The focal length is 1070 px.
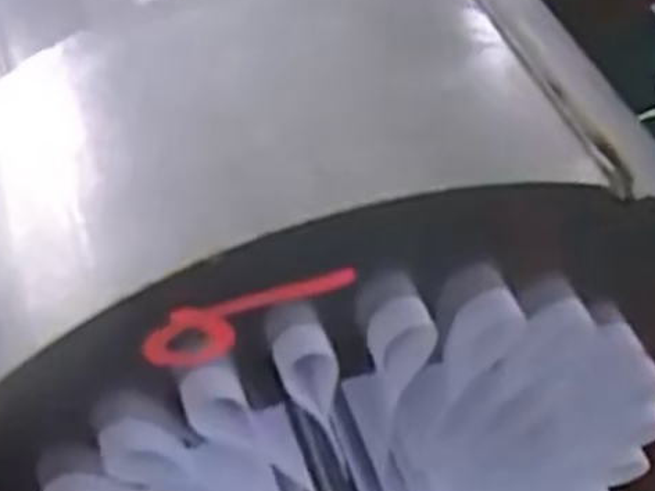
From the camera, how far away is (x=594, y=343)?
6.65 inches

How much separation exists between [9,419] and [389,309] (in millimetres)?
56

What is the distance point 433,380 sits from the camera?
0.548 feet

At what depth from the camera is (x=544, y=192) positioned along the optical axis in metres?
0.146

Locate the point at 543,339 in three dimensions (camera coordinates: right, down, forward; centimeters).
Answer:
(3.2, 1.4, 16.6)

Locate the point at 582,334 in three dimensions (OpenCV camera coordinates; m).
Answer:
(0.038, 0.014, 0.167)

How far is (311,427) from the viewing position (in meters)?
0.163

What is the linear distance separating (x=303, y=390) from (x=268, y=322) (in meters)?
0.013

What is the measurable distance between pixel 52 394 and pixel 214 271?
0.032 m

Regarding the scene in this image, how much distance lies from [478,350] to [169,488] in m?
0.051

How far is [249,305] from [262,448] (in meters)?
0.033

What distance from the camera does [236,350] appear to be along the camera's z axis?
0.148 m

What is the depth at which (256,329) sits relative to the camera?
14.7cm

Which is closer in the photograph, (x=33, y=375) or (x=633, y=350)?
(x=33, y=375)

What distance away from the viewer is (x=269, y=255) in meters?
0.135

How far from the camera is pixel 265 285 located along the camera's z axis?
0.459 feet

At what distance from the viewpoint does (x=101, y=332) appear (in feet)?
0.446

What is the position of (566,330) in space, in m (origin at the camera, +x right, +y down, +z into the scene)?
(0.036, 0.013, 0.166)
